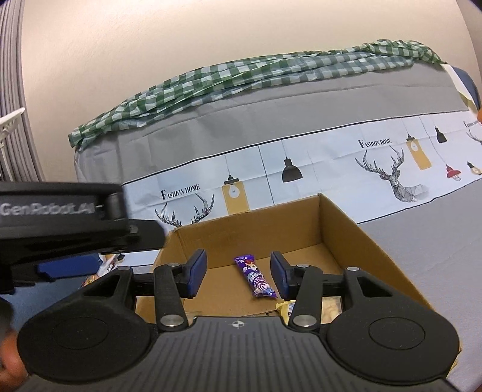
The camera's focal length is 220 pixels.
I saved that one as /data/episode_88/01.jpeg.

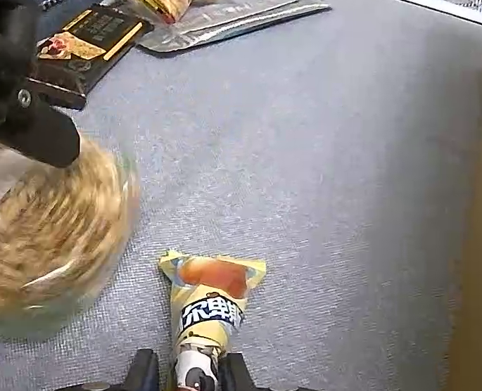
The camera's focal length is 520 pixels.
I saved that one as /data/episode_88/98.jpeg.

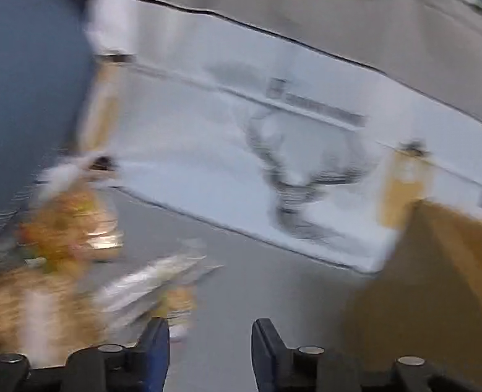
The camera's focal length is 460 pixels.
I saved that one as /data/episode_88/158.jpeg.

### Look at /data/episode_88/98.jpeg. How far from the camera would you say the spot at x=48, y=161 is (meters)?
0.161

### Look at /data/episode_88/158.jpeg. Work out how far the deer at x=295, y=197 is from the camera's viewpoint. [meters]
0.586

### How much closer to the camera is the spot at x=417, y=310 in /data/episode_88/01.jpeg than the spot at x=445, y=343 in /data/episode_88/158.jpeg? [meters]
0.205

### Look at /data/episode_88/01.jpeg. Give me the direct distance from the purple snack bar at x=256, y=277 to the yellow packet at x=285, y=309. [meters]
0.074

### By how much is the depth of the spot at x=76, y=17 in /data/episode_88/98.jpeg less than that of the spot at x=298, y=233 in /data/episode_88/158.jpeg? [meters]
0.180

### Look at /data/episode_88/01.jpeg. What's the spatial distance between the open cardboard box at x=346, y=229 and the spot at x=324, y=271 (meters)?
0.091

